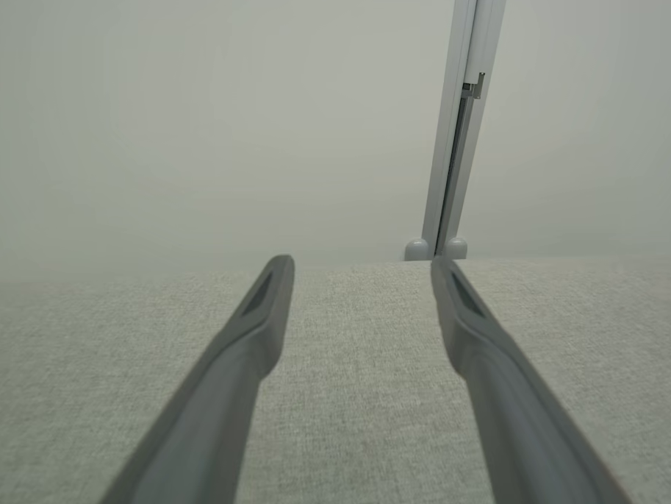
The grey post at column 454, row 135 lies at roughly 53.5 centimeters from the camera.
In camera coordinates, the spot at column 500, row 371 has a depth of 6.6 centimeters.
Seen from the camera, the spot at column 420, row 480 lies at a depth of 13.5 centimeters.
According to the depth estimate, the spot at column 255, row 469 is 14.3 centimeters from the camera.
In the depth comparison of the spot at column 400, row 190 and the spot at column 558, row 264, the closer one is the spot at column 558, row 264.
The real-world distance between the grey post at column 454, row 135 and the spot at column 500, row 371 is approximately 53.4 centimeters.
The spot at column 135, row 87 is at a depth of 46.2 centimeters.
